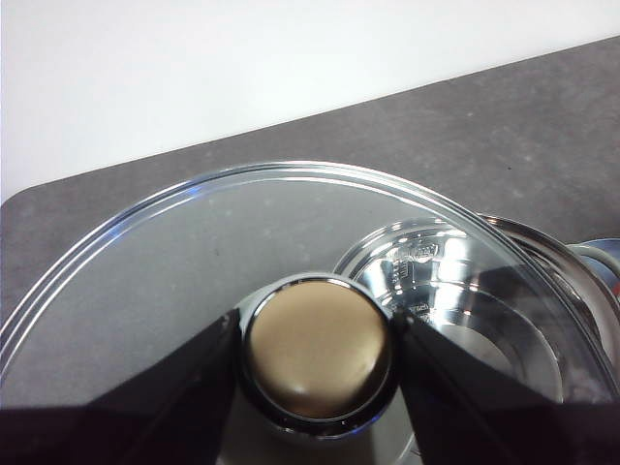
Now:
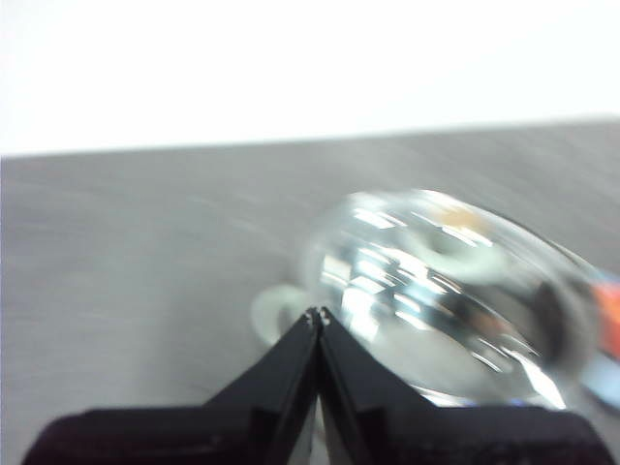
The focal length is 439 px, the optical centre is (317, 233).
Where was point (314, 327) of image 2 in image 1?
on the gripper
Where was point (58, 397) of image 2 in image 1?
hidden
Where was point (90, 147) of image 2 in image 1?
[101, 168]
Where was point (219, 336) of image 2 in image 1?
hidden
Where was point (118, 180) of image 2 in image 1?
[134, 201]
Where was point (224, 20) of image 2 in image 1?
[203, 18]
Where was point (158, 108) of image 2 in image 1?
[157, 118]
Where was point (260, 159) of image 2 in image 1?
[266, 152]
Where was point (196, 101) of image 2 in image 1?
[192, 104]
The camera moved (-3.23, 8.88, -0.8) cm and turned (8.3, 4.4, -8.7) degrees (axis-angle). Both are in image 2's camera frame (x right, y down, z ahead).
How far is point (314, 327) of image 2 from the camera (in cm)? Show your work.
Match in image 1: it moves with the camera, so can't triangulate
Depth by eye ≈ 11.4 cm
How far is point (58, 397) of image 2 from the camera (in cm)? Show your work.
Match in image 1: hidden, so can't triangulate
Depth by eye ≈ 41.2 cm
